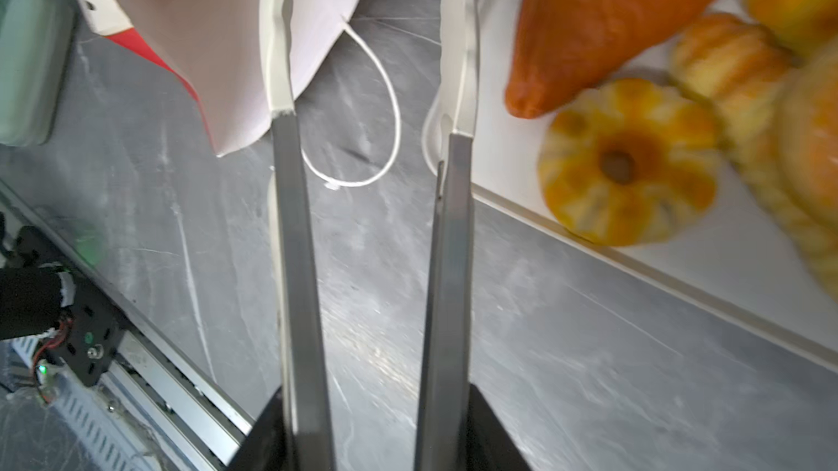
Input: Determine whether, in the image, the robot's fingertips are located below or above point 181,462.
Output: The robot's fingertips appear above point 181,462 in the image.
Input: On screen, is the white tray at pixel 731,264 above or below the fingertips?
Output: In the frame, the white tray at pixel 731,264 is above the fingertips.
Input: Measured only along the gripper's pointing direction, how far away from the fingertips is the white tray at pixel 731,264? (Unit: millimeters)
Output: Only counting the approach direction, the white tray at pixel 731,264 is forward of the fingertip plane by 107 mm.
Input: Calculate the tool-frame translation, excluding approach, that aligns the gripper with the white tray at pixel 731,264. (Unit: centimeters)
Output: To line the gripper up with the white tray at pixel 731,264 in its own frame, it should move 20 cm to the right and 4 cm down.
